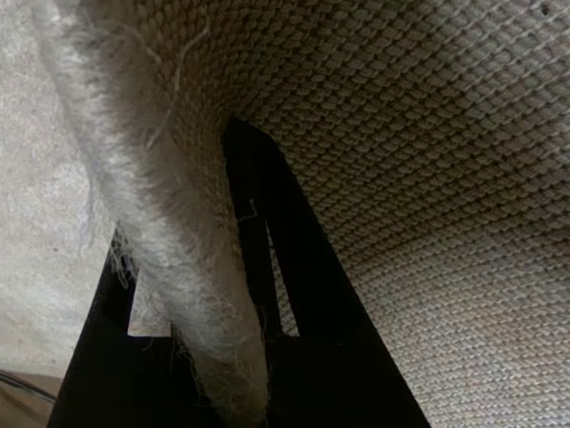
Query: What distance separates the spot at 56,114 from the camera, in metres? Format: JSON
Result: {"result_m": 0.337}
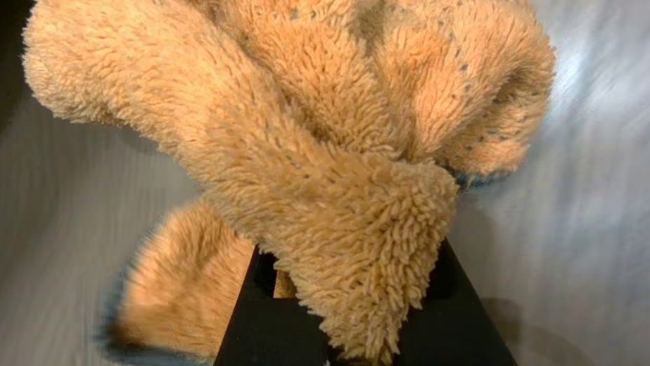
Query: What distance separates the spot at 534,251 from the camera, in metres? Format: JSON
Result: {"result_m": 0.111}
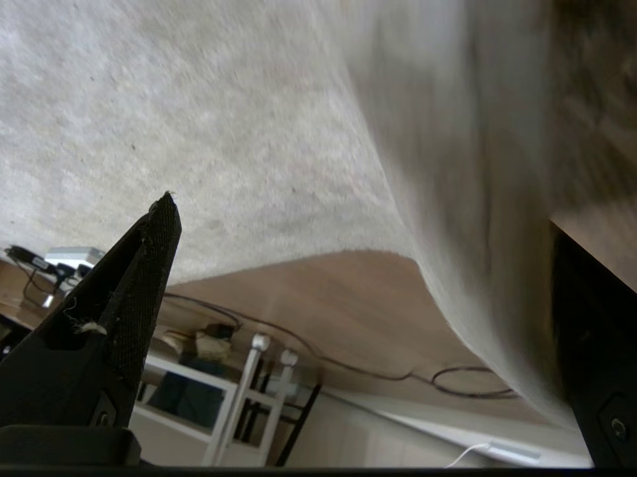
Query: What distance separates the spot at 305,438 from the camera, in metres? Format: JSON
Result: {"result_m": 1.611}
